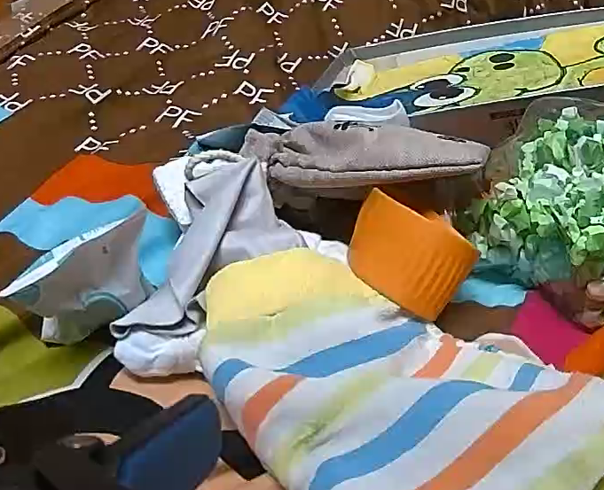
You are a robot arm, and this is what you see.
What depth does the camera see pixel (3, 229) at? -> 45.8cm.
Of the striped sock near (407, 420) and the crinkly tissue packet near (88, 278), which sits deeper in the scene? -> The crinkly tissue packet.
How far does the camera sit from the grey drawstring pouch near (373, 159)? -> 36.8cm.
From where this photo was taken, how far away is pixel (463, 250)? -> 32.3cm.
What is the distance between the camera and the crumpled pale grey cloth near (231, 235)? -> 36.6cm.
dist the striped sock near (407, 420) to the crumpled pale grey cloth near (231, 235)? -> 16.0cm.
